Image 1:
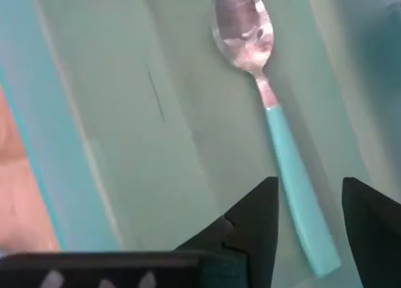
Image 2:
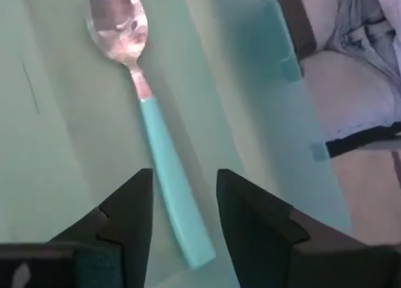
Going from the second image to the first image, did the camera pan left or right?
Left.
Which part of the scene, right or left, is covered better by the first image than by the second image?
Left.
